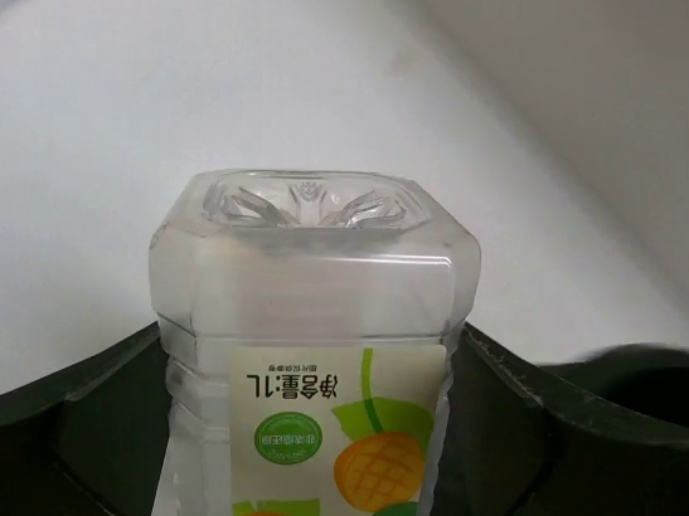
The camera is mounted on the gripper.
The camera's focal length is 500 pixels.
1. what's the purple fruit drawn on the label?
the fruit on the label isn't purple, it's an orange-yellow mango with a criss-cross cut pattern.
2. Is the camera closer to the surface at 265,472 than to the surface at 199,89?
yes
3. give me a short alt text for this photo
an upside-down clear plastic bottle with a mango label sits between dark gripper fingers against a pale background.
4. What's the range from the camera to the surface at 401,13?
about 52.9 cm
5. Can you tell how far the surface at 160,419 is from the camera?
about 12.5 cm
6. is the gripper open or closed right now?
partly open, around the bottle
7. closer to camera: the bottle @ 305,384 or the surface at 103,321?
the bottle @ 305,384
